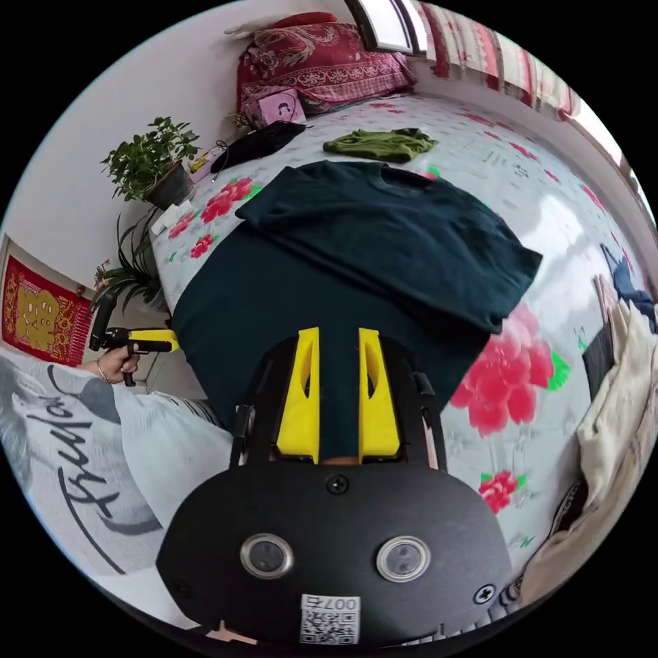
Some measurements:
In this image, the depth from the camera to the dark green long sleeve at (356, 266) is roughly 0.27 m.
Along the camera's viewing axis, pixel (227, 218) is 0.40 m out.
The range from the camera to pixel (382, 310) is 0.24 m.
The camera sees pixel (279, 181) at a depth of 0.37 m.
